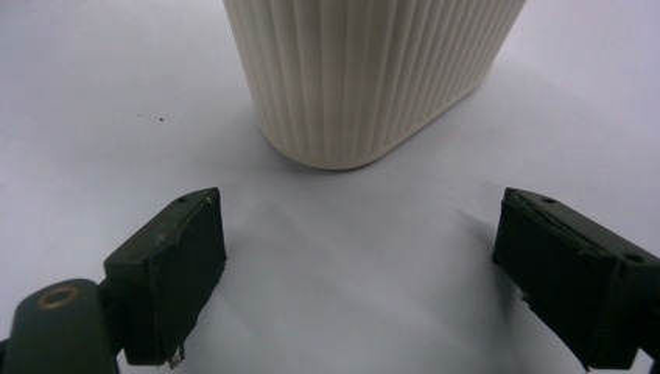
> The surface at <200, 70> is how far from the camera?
about 13.6 cm
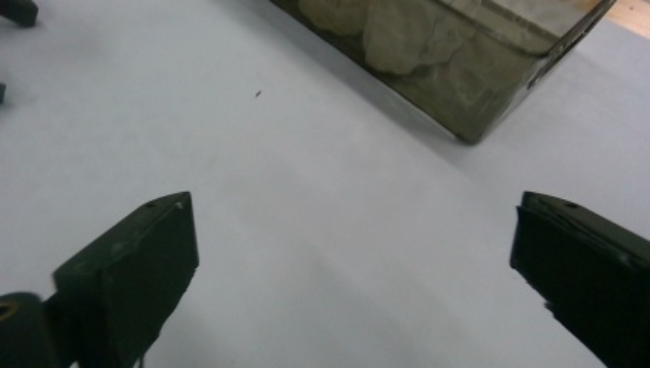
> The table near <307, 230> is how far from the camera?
about 19.3 cm
